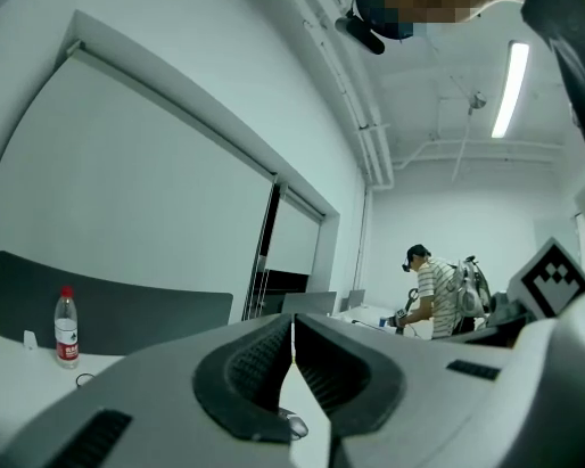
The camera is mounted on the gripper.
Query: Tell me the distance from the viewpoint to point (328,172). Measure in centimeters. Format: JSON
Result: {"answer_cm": 143.8}
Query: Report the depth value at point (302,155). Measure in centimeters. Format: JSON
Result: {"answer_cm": 110.1}
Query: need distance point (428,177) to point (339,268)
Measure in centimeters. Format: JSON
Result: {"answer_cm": 230.1}
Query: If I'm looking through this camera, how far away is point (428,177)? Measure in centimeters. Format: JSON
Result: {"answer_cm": 235.6}
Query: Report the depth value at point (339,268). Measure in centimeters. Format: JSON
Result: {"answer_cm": 171.9}
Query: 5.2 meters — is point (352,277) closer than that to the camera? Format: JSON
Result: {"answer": true}
